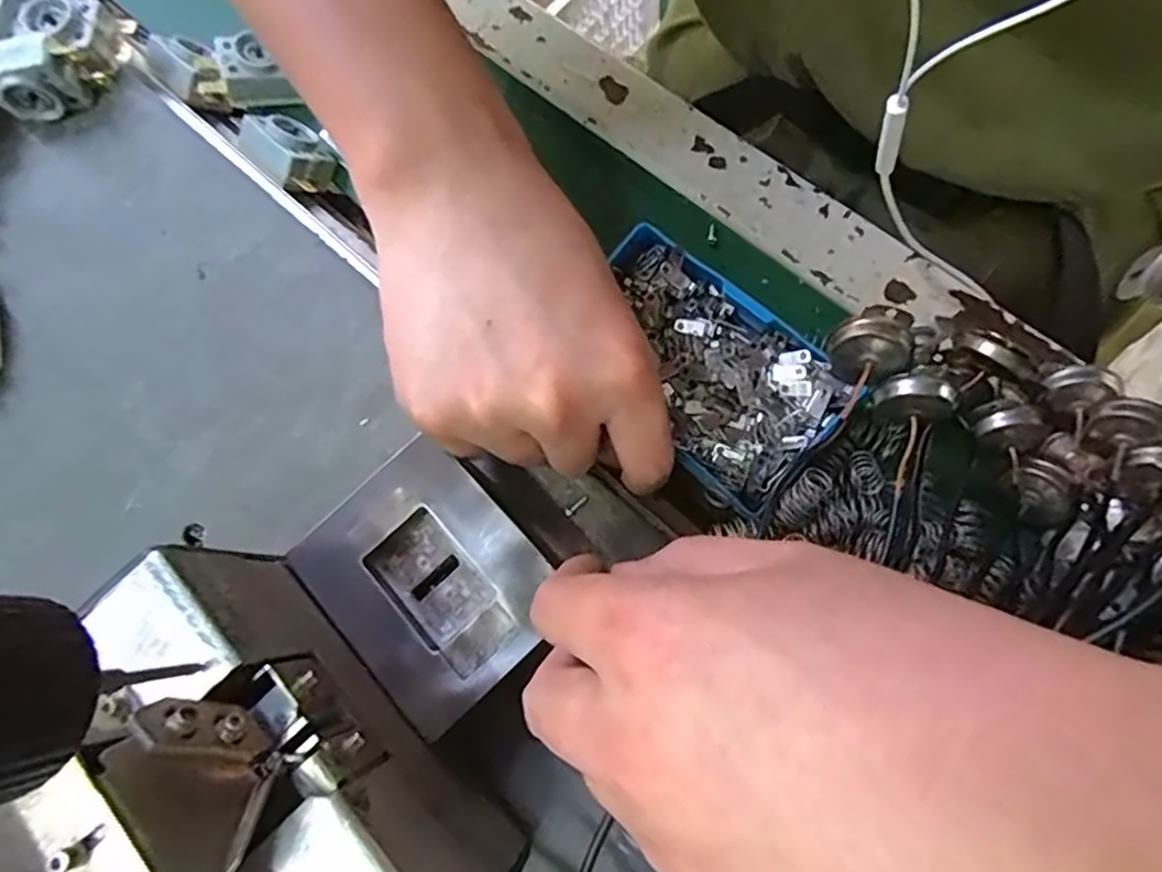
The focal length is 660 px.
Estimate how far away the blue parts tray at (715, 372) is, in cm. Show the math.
Edges: (613, 252), (826, 436)
Physical span ≈ 11.3 cm
Span in the image = sqrt((826 - 613)^2 + (436 - 252)^2) = 281 px
Depth = focal length * physical span / span in the image = 660 * 11.3 / 281 = 26.5 cm
